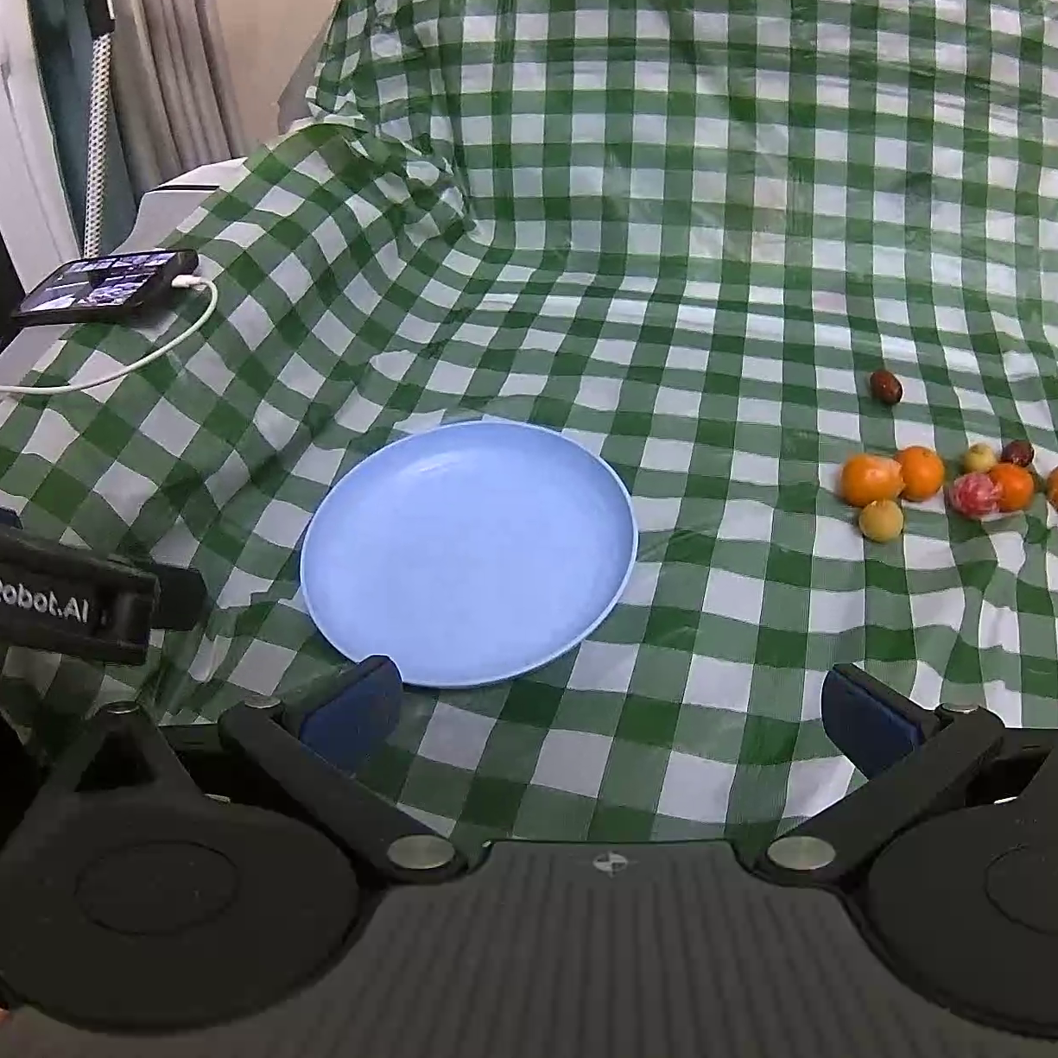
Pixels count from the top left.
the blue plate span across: 201 mm
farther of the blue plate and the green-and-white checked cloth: the green-and-white checked cloth
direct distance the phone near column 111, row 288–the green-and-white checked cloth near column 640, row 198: 488 mm
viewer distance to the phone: 328 mm
